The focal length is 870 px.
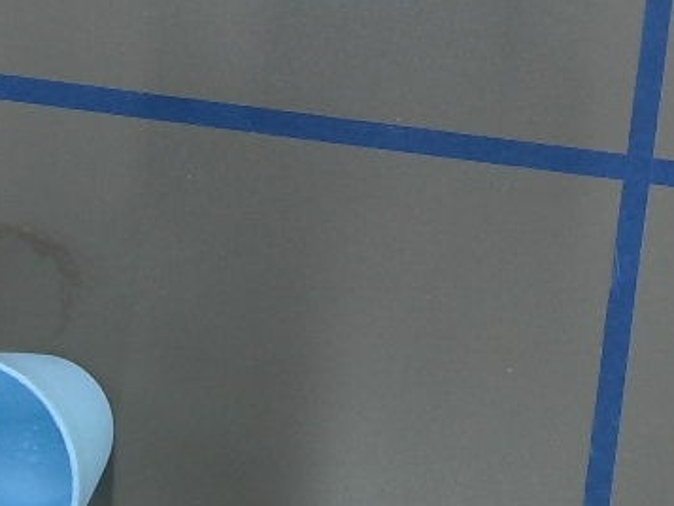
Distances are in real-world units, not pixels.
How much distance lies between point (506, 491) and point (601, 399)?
51 millimetres

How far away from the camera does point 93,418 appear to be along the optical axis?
0.999ft

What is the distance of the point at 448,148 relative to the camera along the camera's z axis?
336mm

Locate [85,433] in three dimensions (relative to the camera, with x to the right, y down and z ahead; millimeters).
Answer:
(-83, 60, 288)

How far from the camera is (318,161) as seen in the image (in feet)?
1.10

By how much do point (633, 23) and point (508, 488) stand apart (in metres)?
0.18

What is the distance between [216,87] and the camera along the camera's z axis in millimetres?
335

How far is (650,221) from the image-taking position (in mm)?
338

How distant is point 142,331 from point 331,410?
79 mm

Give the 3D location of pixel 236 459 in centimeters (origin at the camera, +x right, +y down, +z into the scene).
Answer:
(-3.9, 8.0, 33.8)

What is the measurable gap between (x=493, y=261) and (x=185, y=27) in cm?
15.0

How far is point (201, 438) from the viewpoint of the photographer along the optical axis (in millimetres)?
337

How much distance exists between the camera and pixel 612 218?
338 mm

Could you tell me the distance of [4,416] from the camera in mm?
330

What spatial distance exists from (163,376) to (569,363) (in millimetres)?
156

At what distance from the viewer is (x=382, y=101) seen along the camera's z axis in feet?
1.10

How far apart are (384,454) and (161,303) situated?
0.10m

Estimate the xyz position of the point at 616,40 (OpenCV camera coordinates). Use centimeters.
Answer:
(10.8, -8.2, 33.7)
